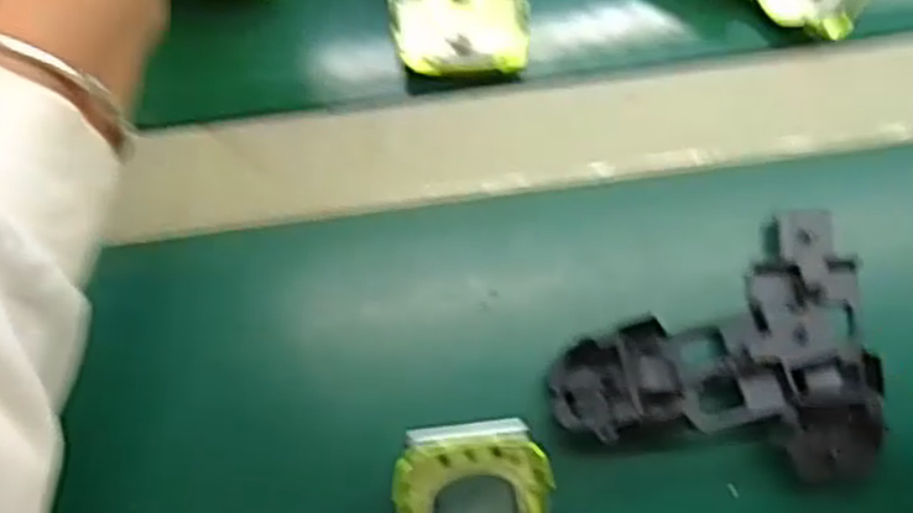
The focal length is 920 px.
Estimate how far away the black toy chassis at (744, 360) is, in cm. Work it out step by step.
Opposite edges: (546, 375), (883, 375)
True size ≈ 12.6 cm
Apparent size = 883 − 546 = 337 px
Depth = focal length × true size / apparent size = 920 × 12.6 / 337 = 34.4 cm
